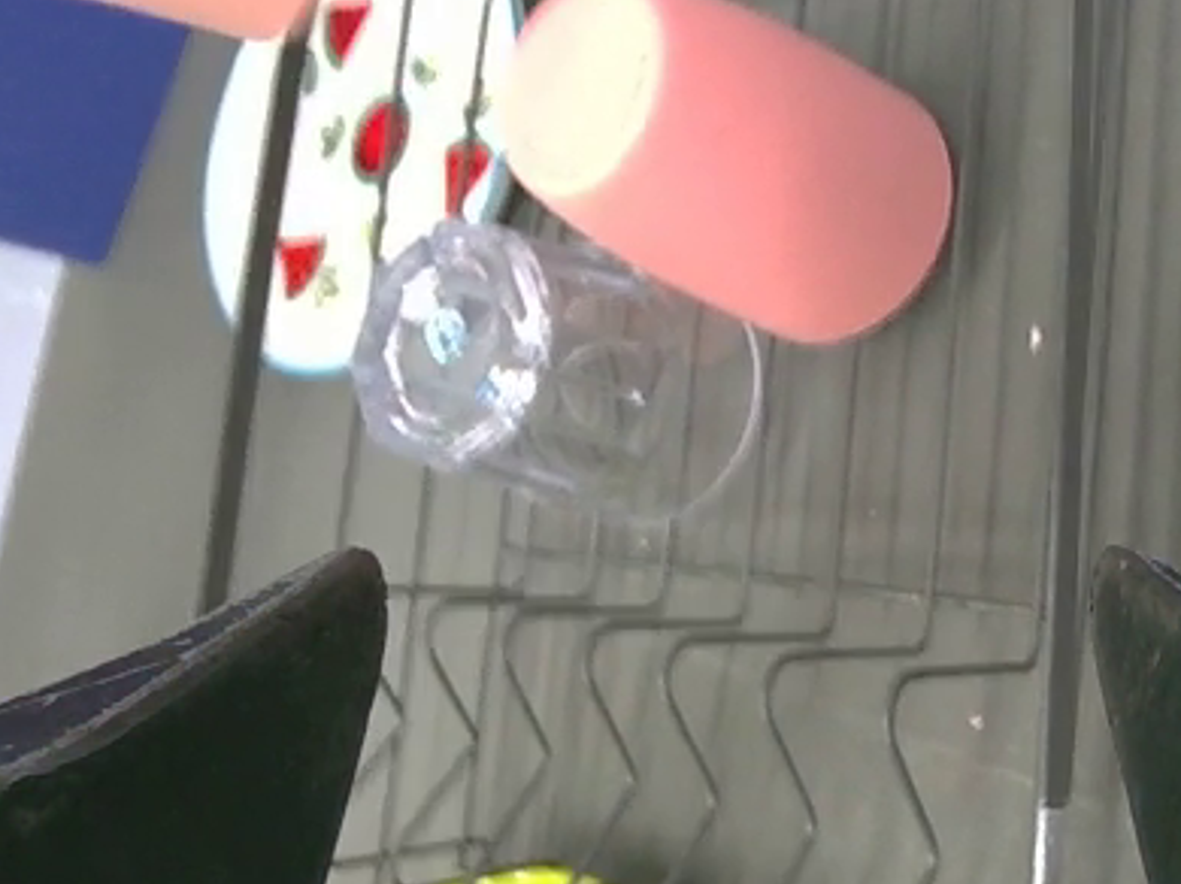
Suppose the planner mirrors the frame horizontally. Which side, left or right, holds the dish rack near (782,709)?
Left.

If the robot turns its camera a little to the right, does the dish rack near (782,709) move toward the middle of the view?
Yes.

